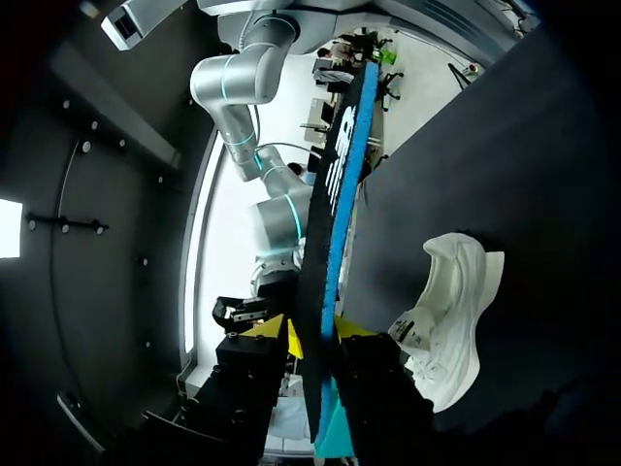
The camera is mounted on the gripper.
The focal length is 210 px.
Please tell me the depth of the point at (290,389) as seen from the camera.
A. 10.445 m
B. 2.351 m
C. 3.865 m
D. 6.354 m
B

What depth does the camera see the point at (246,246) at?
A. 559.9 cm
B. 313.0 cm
B

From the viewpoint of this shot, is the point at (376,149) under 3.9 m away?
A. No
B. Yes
B

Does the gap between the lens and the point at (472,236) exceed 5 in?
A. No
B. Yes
B

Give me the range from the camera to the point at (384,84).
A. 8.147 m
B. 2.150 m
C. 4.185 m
B

